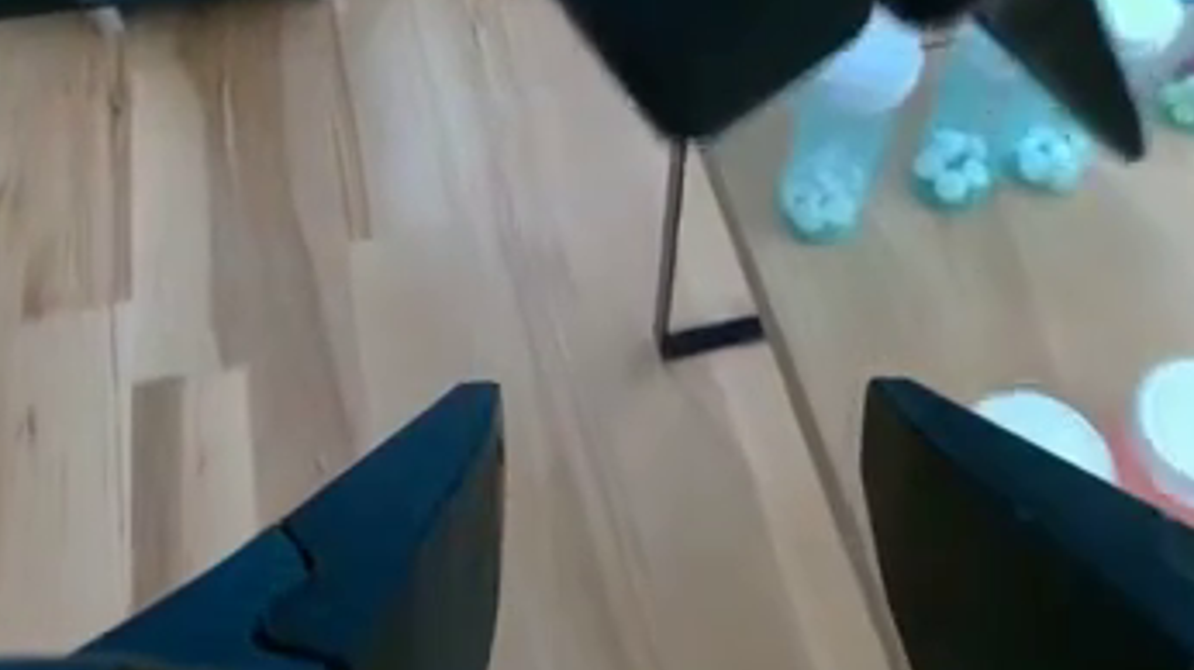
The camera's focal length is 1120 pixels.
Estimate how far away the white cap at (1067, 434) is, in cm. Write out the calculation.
Physical size ≈ 2.2 cm
Edges: (994, 394), (1109, 457)
Apparent size = √((1109 − 994)² + (457 − 394)²) = 131 px
Depth = focal length × physical size ÷ apparent size = 1120 × 2.2 ÷ 131 = 18.8 cm
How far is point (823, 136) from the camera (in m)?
0.274
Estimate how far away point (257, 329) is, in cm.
44.5
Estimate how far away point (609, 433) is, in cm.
42.1
